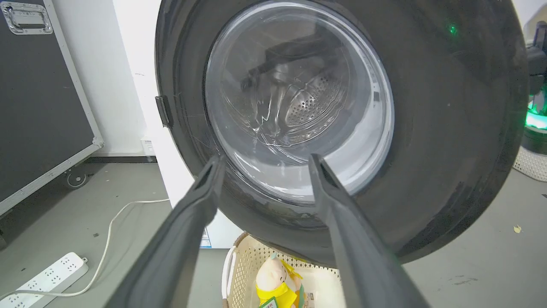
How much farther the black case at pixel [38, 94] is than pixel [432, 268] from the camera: 18 cm.
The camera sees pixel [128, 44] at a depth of 37 cm.
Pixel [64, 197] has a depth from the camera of 94 cm.
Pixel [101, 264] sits 64 cm from the camera.
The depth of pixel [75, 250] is 68 cm.
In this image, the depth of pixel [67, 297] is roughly 55 cm.
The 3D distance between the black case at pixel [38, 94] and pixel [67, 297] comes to 74 cm.
